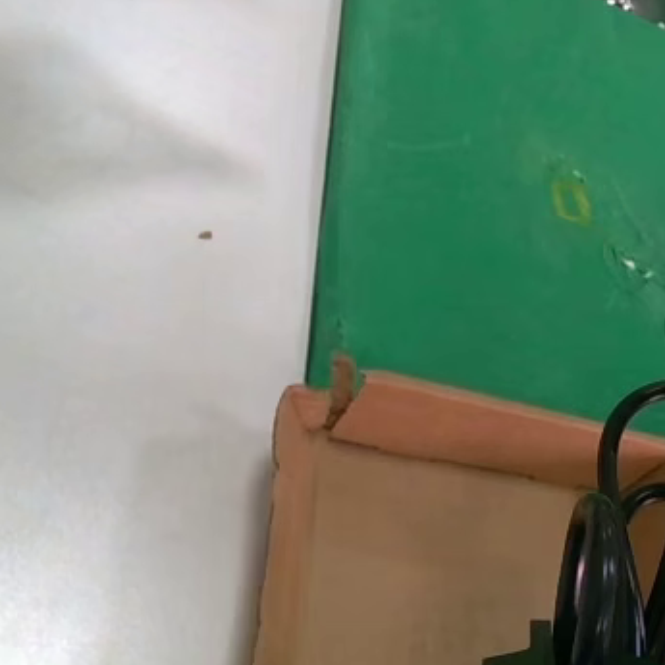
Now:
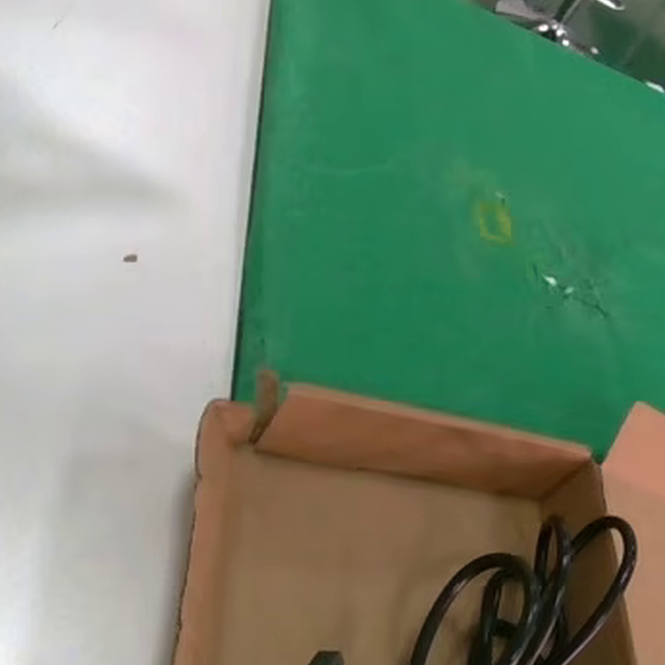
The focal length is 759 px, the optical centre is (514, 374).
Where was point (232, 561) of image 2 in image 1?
[307, 553]
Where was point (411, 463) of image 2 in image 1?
[489, 455]
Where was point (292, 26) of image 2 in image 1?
out of view
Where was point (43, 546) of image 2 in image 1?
[118, 532]
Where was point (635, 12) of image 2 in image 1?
out of view
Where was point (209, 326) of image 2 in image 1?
[283, 307]
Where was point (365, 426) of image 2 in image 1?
[444, 416]
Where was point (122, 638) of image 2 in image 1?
[196, 630]
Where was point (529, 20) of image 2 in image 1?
out of view
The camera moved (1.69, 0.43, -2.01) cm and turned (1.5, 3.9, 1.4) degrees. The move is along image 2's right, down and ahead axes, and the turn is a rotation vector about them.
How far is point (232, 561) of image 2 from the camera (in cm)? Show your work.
Match in image 1: (307, 553)
Lens distortion: small
Without the rotation = (307, 553) rotated by (-1.5, -3.9, -1.4) degrees = (254, 584)
Parallax in y = 584 − 561 = 23 px
Pixels from centre = 584 − 374 = 210 px
Depth = (focal length × move down − pixels from centre × move ahead) / parallax = (759 × 0.43 − 210 × (-2.01)) / 23 = (326.37 − (-422.1)) / 23 = 748.47 / 23 = 32.5 cm
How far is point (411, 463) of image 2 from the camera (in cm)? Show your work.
Match in image 1: (489, 455)
Lens distortion: small
Without the rotation = (489, 455) rotated by (-1.5, -3.9, -1.4) degrees = (439, 477)
Parallax in x = 439 − 411 = 28 px
Pixels from centre = 439 − 514 = -75 px
Depth = (focal length × move right − pixels from centre × move ahead) / parallax = (759 × 1.69 − (-75) × (-2.01)) / 28 = (1282.71 − 150.75) / 28 = 1131.96 / 28 = 40.4 cm
